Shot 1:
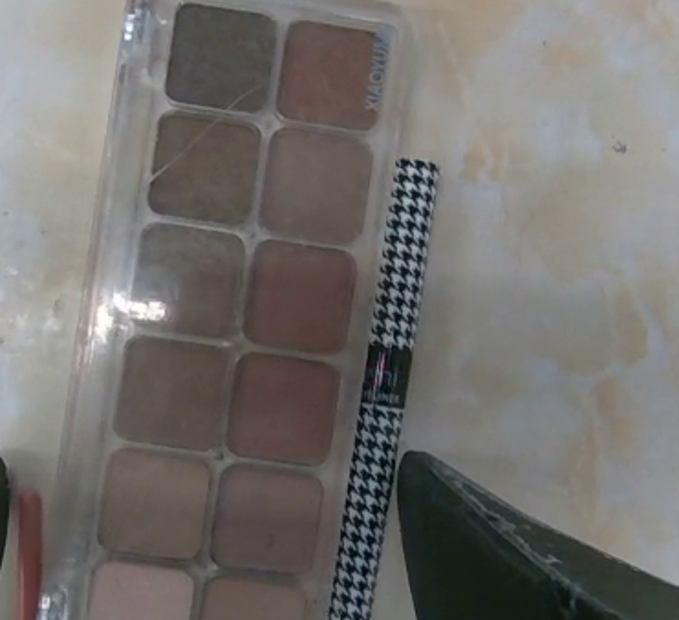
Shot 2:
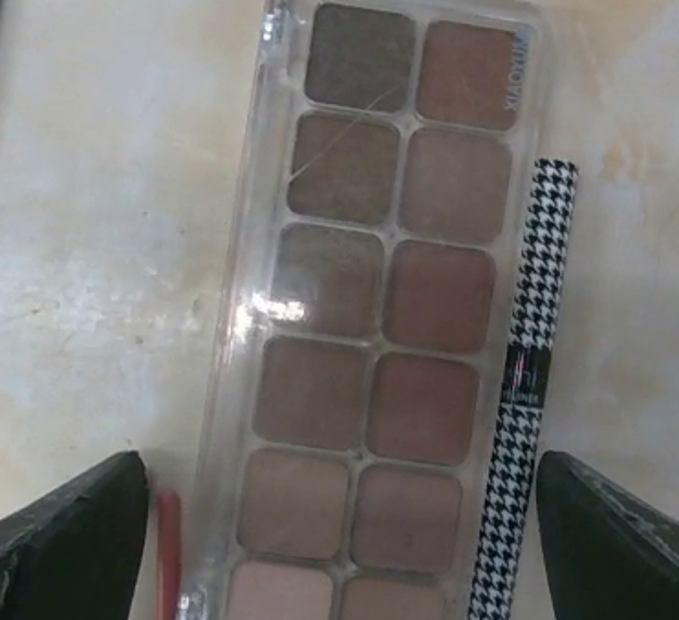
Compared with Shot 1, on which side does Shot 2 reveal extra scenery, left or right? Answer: left
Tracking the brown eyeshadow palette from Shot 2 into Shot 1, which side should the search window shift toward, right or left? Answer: left
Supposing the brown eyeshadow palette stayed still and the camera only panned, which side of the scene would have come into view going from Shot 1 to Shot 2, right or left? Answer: left
